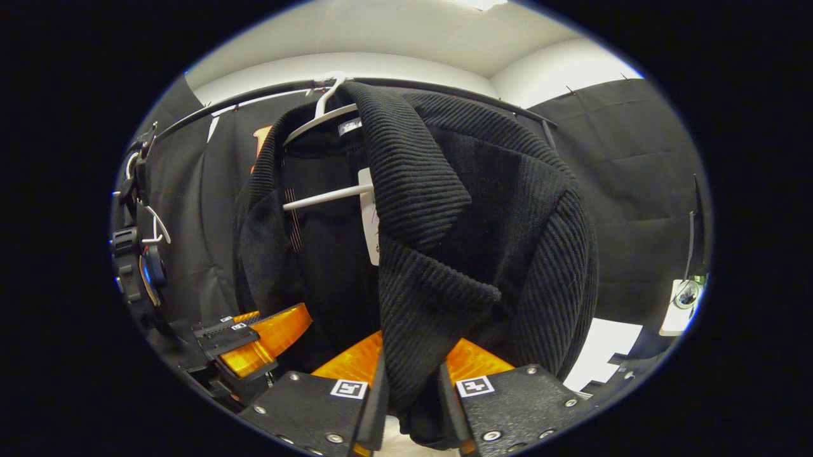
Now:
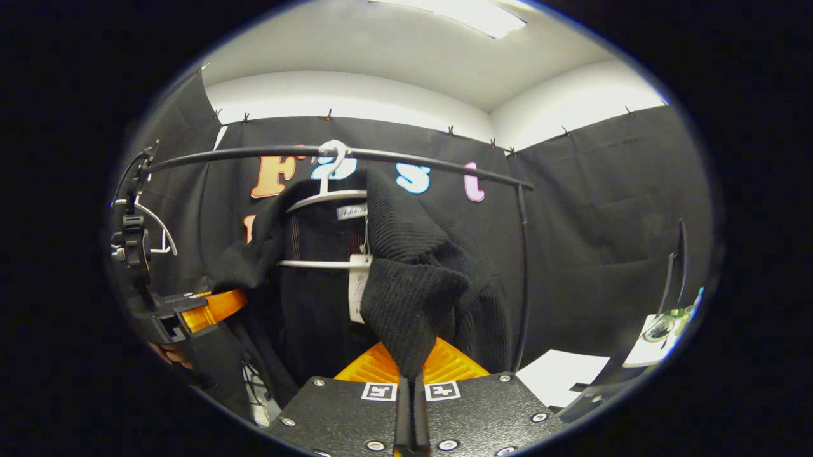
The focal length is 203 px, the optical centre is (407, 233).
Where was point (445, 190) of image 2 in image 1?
hidden
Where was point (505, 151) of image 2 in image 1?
[512, 111]
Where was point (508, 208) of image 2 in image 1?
hidden
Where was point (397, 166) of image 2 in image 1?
hidden
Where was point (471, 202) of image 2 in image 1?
hidden
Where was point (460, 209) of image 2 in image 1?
hidden
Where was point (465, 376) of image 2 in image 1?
on the gripper
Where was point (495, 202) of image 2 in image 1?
hidden
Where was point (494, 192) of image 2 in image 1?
hidden
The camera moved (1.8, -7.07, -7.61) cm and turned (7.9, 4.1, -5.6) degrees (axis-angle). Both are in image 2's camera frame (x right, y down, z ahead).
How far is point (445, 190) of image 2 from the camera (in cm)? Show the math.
In image 1: hidden, so can't triangulate
Estimated depth ≈ 122.1 cm
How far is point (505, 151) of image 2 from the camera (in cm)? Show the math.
In image 1: (512, 111)
Lens distortion: too large to triangulate
Estimated depth ≈ 168.8 cm
